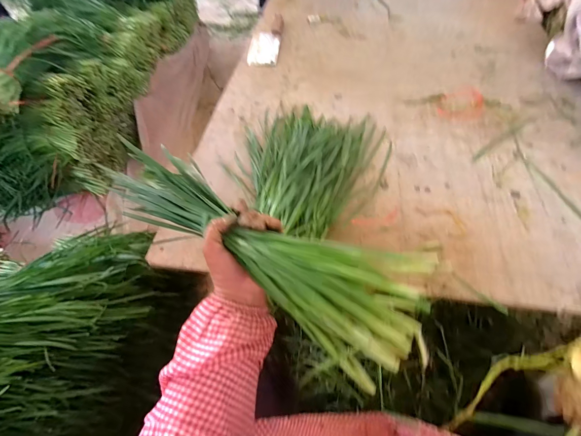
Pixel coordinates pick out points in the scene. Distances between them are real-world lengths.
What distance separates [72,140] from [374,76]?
3.117 feet

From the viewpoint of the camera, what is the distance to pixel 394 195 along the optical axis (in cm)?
58.4

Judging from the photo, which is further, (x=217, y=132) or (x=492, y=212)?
(x=217, y=132)

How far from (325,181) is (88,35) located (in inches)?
42.62

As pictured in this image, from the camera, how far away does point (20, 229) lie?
1.052 meters

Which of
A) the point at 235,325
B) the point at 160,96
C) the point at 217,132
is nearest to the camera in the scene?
the point at 235,325

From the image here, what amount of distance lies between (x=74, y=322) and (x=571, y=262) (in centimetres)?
84.2

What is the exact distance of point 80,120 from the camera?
968 millimetres

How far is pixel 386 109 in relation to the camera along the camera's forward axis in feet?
2.410

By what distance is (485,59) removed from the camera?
820 mm

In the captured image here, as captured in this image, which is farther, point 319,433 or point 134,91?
point 134,91

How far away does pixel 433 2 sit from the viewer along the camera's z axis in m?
1.060

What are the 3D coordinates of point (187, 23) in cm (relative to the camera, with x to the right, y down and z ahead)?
(-49.0, -93.1, 142.7)

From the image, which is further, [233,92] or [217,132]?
[233,92]

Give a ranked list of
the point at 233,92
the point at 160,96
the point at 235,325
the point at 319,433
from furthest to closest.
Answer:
the point at 160,96
the point at 233,92
the point at 319,433
the point at 235,325

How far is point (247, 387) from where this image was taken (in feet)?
1.061

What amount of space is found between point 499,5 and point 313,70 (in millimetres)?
699

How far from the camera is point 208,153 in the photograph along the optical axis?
0.670 meters

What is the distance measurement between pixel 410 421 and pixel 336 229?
12.51 inches

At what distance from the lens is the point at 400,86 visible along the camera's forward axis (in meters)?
0.781

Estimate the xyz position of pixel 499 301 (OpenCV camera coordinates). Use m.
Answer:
(0.315, 0.127, 0.450)

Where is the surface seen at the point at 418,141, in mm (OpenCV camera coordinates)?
(287, -173, 673)

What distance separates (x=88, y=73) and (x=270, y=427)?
115.4 centimetres
